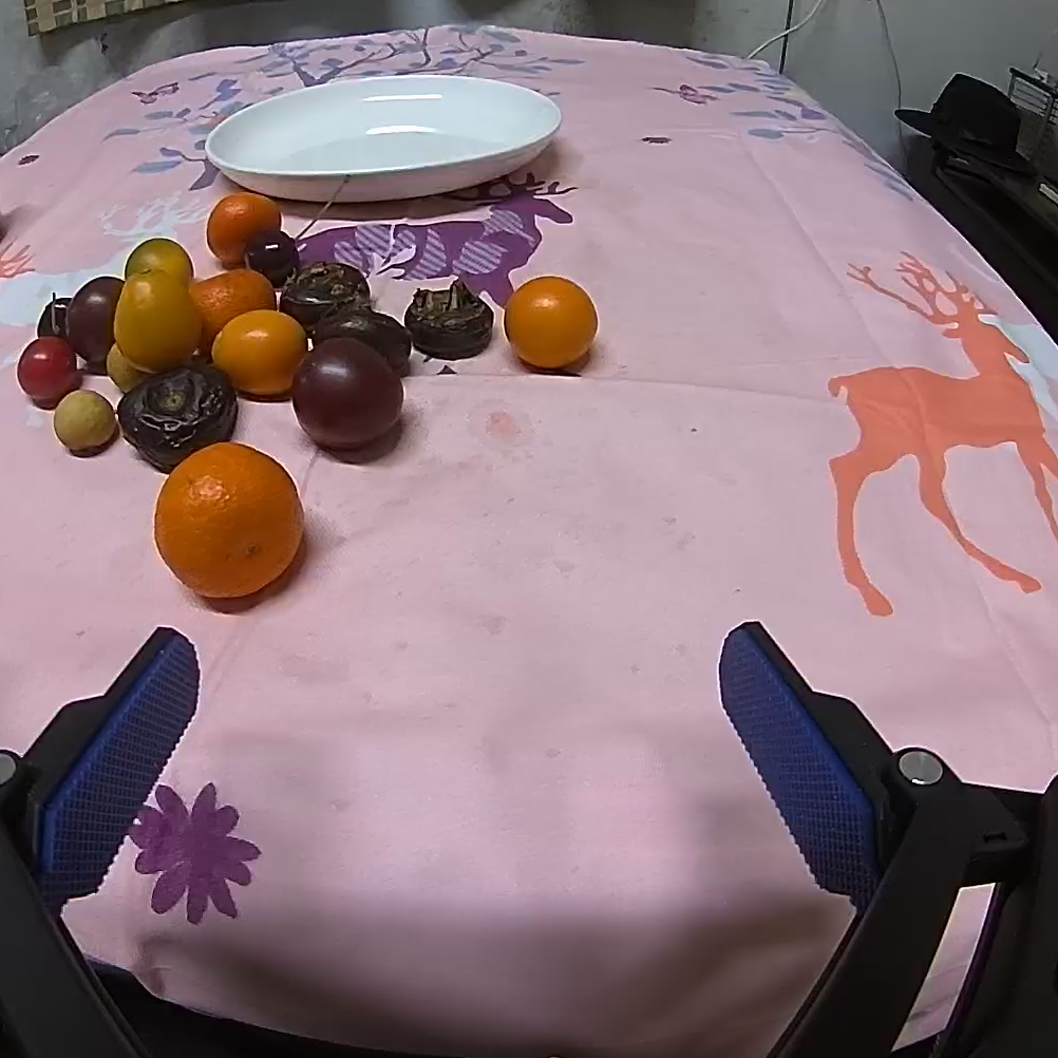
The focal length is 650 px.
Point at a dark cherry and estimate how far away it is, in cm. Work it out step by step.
Pixel: (350, 394)
Edge pixels: (312, 349), (376, 439)
Apparent span = √((376 - 312)² + (439 - 349)²) = 110 px
Real span ≈ 3.8 cm
Depth = focal length × real span / apparent span = 650 × 3.8 / 110 = 22.5 cm
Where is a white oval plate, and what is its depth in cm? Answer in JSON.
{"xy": [419, 132], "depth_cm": 47.0}
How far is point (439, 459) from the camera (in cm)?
22.7
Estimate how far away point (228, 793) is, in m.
0.13
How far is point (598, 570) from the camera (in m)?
0.19
